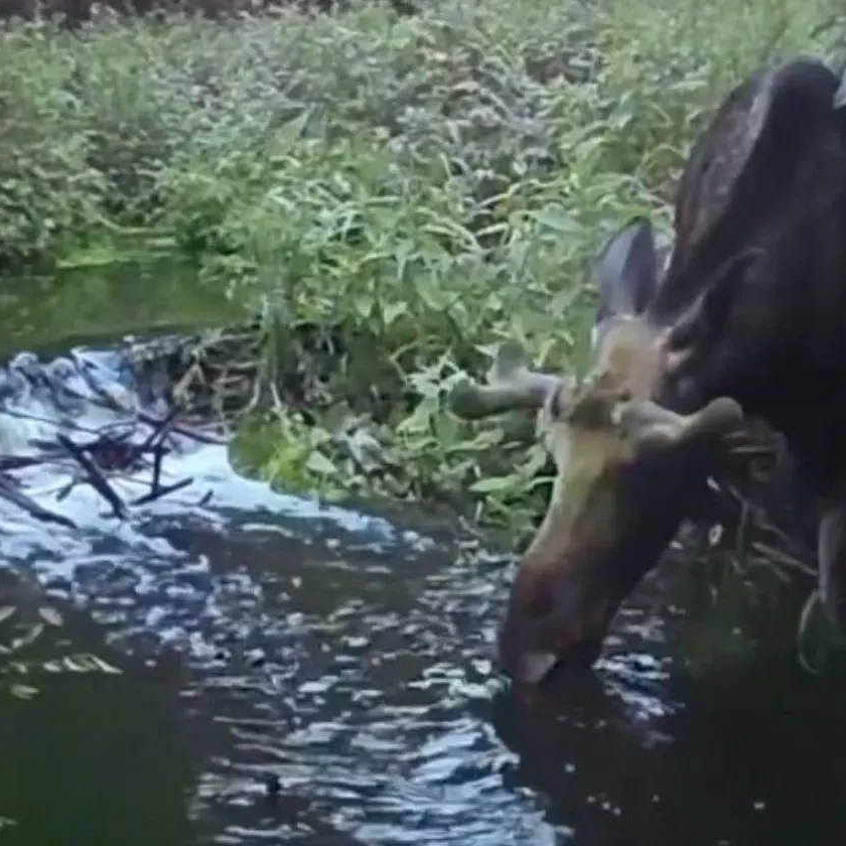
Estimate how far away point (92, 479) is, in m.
6.414
